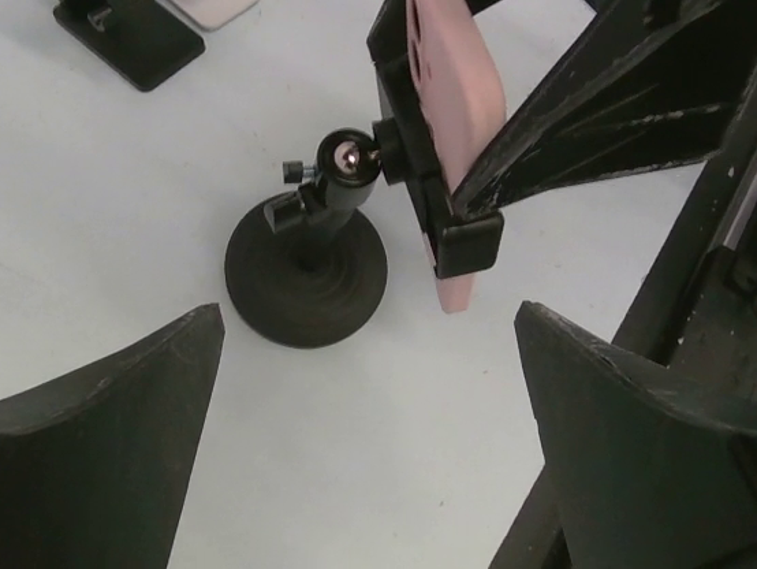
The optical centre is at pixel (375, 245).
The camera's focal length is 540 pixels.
What translation, in centimetres, carries the fingertip point onto the pink-cased phone? Express it along the camera axes: x right, y down, z forward. Answer: (2.6, -6.6, 0.8)
